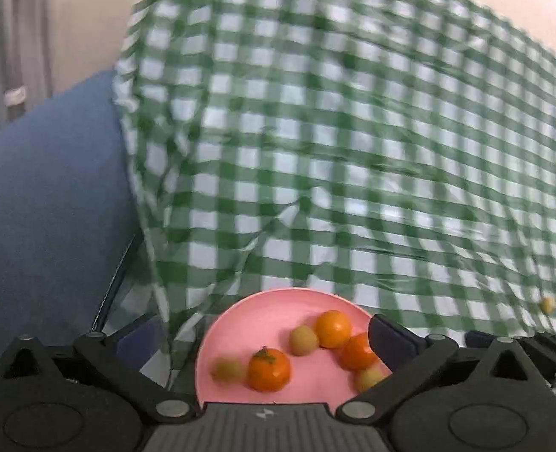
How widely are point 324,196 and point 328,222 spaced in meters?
0.055

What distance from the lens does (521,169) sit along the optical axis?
0.527m

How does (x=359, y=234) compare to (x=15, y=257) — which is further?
(x=359, y=234)

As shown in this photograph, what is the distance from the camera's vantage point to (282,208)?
0.448m

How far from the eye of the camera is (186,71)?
43.0cm

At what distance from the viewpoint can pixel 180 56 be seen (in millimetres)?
425

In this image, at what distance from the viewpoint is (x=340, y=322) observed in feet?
0.967

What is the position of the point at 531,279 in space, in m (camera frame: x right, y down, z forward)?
(0.465, 0.092, 0.434)

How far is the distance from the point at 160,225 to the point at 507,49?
30.22 inches

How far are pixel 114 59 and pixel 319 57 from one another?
558mm

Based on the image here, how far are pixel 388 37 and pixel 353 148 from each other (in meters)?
0.233

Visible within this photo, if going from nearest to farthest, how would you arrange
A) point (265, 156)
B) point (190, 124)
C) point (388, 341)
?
point (388, 341)
point (190, 124)
point (265, 156)

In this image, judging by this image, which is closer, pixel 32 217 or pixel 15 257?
pixel 15 257

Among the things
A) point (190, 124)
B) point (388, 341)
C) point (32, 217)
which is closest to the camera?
point (388, 341)

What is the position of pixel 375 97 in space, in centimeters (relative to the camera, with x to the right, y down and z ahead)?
(17.2, -22.7, 50.8)

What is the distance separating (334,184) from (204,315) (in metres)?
0.316

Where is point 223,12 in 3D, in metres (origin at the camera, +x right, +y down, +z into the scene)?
(-0.088, -0.363, 0.440)

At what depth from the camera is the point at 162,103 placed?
1.251ft

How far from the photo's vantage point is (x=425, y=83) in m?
0.510

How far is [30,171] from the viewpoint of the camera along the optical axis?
199 mm

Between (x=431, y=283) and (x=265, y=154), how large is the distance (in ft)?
1.037

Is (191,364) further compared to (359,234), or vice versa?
(359,234)

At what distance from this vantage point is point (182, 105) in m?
0.425
